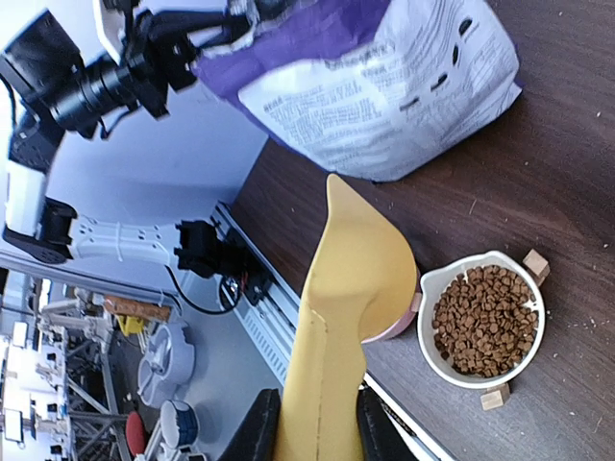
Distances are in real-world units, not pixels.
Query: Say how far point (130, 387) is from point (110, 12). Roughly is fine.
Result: 392 cm.
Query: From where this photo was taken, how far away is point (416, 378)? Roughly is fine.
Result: 34 cm.
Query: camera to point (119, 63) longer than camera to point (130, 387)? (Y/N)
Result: N.
